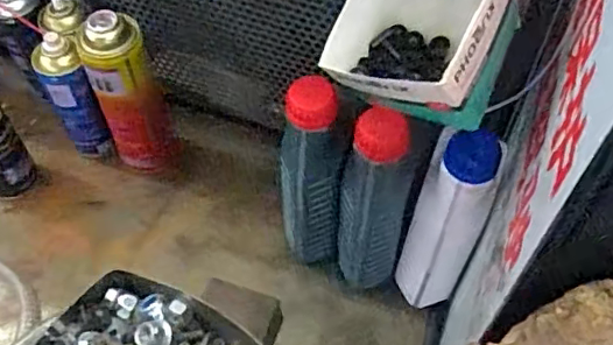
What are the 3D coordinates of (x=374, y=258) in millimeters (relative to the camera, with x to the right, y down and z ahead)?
(73, 92, 696)

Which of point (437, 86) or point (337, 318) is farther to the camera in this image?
point (337, 318)

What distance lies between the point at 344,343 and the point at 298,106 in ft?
0.956

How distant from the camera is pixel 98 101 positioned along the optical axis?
0.747 meters

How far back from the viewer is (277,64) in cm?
80.1

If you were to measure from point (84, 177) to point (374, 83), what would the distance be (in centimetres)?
55.3

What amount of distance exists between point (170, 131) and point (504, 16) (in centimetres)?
47.4

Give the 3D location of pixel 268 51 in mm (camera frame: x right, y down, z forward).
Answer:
(-46, -147, 790)

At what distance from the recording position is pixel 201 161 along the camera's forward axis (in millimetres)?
833

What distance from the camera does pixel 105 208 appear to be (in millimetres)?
820

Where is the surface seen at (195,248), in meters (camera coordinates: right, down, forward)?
(-0.136, 0.093, 0.789)

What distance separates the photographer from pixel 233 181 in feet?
2.727

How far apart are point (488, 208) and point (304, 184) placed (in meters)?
0.184

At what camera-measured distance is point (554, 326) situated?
30.6 centimetres

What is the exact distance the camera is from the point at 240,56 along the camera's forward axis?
0.814 meters

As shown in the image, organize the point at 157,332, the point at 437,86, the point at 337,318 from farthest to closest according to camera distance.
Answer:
the point at 337,318, the point at 157,332, the point at 437,86

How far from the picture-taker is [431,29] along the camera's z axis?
0.491 meters

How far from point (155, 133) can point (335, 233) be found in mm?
252

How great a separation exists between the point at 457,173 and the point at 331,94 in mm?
127

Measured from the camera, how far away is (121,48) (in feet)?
2.240

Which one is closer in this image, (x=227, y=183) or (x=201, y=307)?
(x=201, y=307)

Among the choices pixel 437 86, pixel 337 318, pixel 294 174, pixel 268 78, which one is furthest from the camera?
pixel 268 78

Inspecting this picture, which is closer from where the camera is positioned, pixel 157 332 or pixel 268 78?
pixel 157 332
